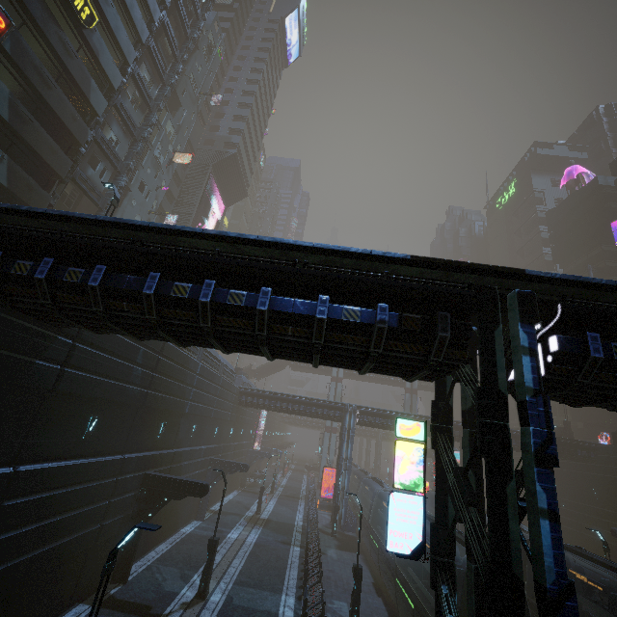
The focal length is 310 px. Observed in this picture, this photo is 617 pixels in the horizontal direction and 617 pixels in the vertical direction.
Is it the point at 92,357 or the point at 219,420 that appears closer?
the point at 92,357

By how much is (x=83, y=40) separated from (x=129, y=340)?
2156 cm

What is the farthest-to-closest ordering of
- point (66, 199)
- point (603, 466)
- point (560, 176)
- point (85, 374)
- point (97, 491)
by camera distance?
1. point (560, 176)
2. point (603, 466)
3. point (66, 199)
4. point (97, 491)
5. point (85, 374)

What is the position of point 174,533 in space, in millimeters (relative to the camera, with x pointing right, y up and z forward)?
(-9934, -16749, 22953)

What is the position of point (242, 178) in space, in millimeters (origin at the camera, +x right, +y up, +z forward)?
(-10850, 21305, 50688)

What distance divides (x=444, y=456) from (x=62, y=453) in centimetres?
1327

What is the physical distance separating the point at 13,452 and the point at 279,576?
55.3 ft

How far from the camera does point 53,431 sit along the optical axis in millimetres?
10969

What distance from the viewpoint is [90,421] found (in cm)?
1270

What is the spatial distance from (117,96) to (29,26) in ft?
26.2

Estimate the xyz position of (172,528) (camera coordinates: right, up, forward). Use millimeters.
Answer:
(-9949, -16066, 22500)

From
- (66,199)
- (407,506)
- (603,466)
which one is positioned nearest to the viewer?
(407,506)

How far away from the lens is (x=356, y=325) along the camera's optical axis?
7.11 m

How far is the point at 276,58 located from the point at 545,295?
73.1 metres

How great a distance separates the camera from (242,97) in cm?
5075

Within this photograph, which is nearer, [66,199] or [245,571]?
[245,571]

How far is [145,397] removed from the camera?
1627 cm

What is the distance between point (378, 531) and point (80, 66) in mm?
40387

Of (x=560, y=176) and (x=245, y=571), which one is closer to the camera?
(x=245, y=571)

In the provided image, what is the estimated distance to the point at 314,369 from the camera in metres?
61.2

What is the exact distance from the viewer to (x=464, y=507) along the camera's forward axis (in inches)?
252

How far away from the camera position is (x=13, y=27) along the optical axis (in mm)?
16172

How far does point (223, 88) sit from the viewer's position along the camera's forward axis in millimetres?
51750
